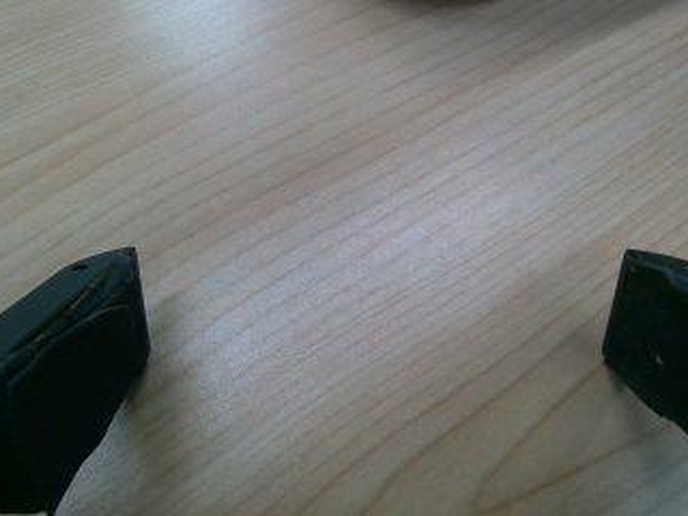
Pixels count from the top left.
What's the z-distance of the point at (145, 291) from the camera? Maybe 10.0 centimetres.
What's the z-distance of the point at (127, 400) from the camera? Maybe 9.1 centimetres.
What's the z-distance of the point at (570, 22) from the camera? Maybe 13.8 centimetres.
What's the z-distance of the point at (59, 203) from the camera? Maybe 10.9 centimetres.
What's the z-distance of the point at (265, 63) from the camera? Maybe 12.9 centimetres.
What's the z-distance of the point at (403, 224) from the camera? Maybe 10.9 centimetres.
